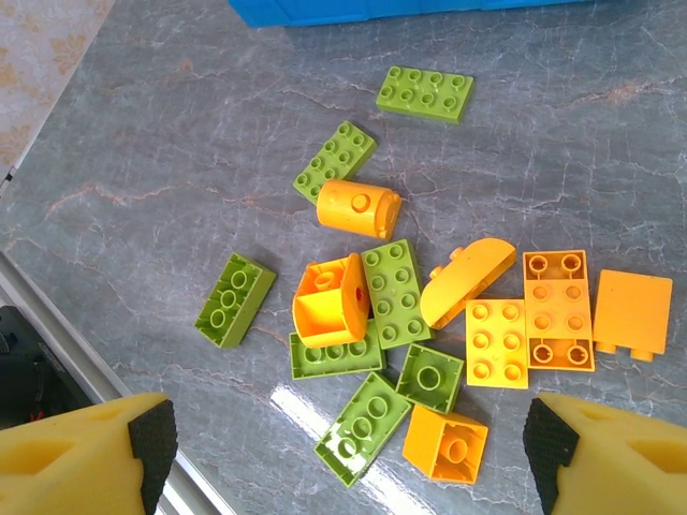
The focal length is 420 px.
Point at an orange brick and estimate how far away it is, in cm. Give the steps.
Location: (495, 322)
Edge pixels: (497, 300), (497, 386)
Apparent span = 386 - 300 = 86 px
Real span: about 4.6 cm
Distance from the camera = focal length * real span / apparent span = 420 * 4.6 / 86 = 22.5 cm
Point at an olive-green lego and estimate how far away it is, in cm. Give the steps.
Location: (425, 93)
Edge pixels: (382, 86), (466, 100)
Apparent span = sqrt((466 - 382)^2 + (100 - 86)^2) = 85 px
Real span: about 6.2 cm
Distance from the camera = focal length * real span / apparent span = 420 * 6.2 / 85 = 30.6 cm
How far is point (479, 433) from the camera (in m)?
0.234
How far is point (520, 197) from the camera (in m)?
0.262
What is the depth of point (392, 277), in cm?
26.2
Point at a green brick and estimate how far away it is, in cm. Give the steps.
Location: (361, 429)
Edge pixels: (331, 469), (393, 388)
Apparent span = sqrt((393 - 331)^2 + (469 - 388)^2) = 102 px
Real span: about 6.3 cm
Distance from the camera = focal length * real span / apparent span = 420 * 6.3 / 102 = 25.9 cm
